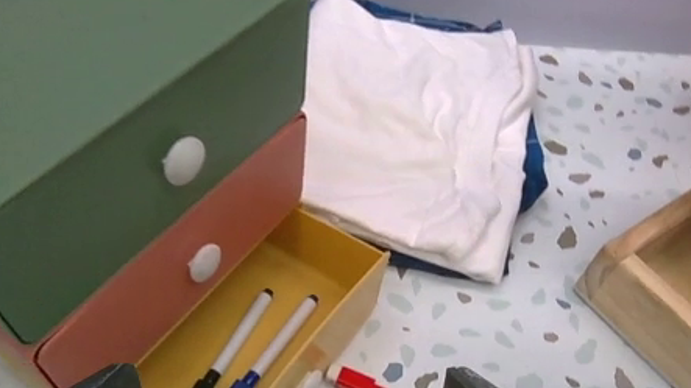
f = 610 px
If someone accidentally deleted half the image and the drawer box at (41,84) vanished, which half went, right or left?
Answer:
left
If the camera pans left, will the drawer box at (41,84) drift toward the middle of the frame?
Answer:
yes
